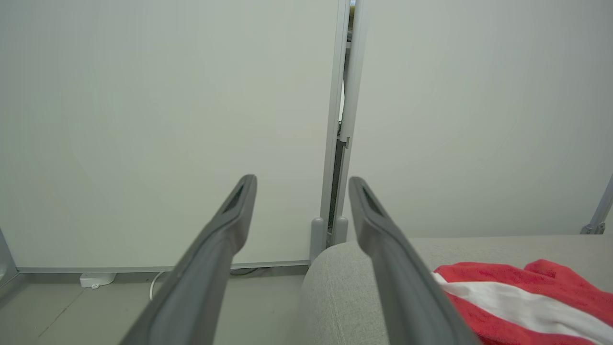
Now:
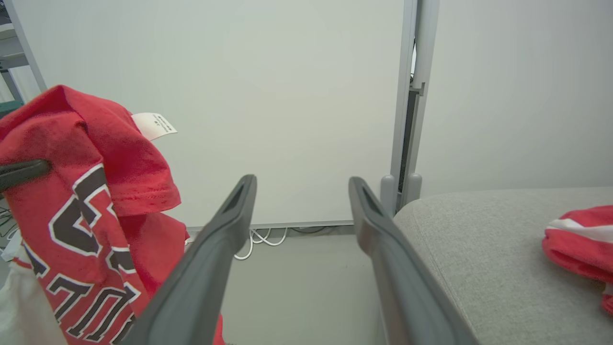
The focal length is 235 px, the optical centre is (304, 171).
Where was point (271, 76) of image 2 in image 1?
[208, 118]
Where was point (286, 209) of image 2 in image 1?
hidden
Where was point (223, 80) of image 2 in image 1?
[157, 116]
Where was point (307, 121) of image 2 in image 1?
[242, 163]
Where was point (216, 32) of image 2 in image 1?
[154, 71]
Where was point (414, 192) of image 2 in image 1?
[341, 234]
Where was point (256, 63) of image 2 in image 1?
[193, 104]
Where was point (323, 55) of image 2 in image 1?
[260, 104]
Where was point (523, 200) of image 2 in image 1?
[418, 249]
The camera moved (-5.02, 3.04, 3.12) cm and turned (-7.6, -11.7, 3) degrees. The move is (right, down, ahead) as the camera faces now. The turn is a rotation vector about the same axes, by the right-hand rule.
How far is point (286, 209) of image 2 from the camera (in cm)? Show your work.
Same point in image 1: hidden, so can't triangulate
Depth by eye ≈ 76.7 cm
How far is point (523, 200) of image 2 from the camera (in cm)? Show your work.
Same point in image 1: (418, 249)
Lens distortion: too large to triangulate
Depth by eye ≈ 35.5 cm
